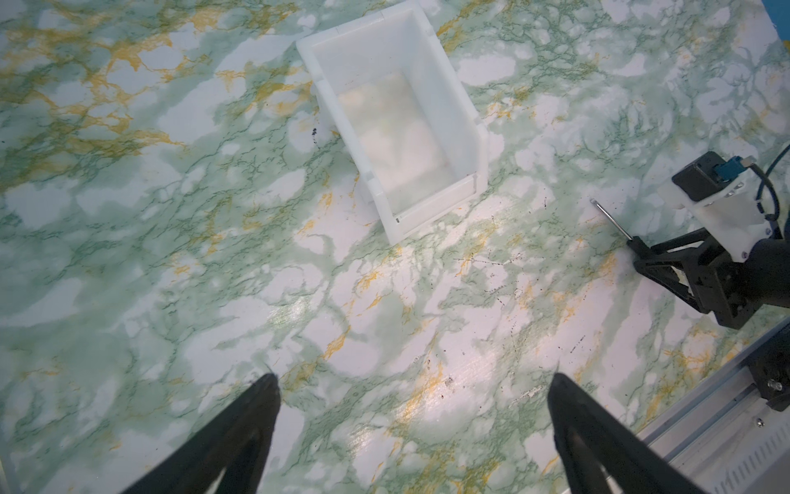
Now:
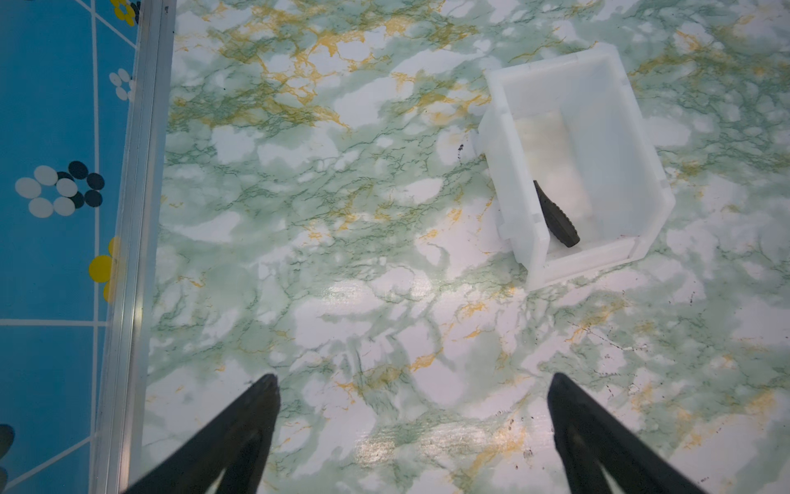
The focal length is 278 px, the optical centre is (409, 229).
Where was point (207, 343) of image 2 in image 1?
[88, 427]
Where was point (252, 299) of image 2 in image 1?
[128, 361]
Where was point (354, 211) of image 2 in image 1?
[219, 230]
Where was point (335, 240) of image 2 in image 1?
[206, 266]
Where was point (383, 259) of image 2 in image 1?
[266, 267]
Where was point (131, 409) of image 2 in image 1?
out of view
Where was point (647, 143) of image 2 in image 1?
[457, 84]
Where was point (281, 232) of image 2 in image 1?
[140, 279]
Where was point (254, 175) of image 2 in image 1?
[82, 230]
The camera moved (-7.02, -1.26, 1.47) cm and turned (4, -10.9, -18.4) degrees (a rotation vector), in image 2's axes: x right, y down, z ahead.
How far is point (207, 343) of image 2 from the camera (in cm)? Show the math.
Same point in image 1: (88, 427)
Lens distortion: small, but non-square pixels can throw off triangulation
Depth by eye ~ 26.8 cm
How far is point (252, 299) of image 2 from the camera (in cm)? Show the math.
Same point in image 1: (128, 361)
Lens distortion: small, but non-square pixels can throw off triangulation
Depth by eye ~ 27.6 cm
